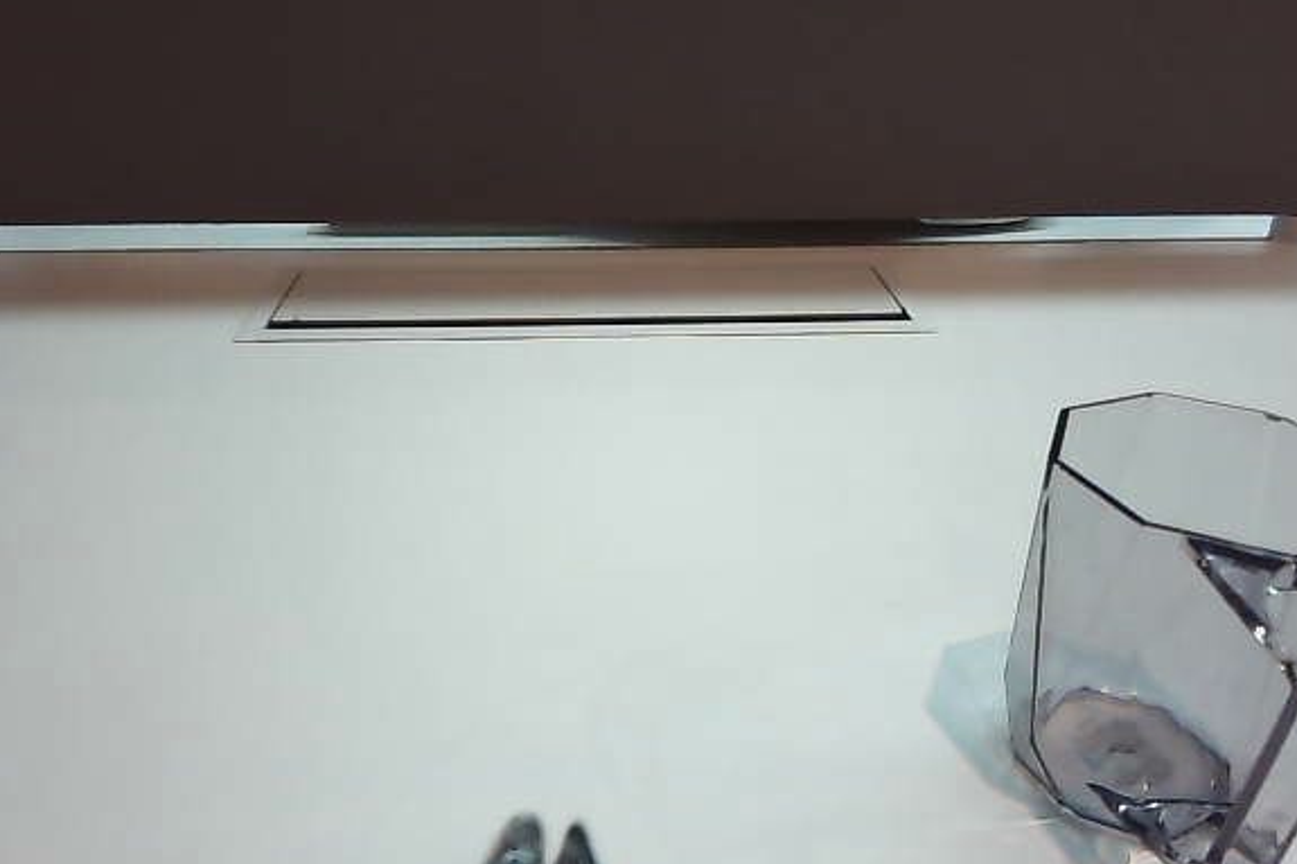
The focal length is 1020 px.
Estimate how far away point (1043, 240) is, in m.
0.735
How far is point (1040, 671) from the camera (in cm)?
28.0
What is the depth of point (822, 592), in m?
0.380
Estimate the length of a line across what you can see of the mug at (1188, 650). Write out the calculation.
Physical span: about 12.2 cm
Edge pixels: (1148, 852), (1237, 406)
Span in the image = sqrt((1237 - 1148)^2 + (852 - 406)^2) = 455 px
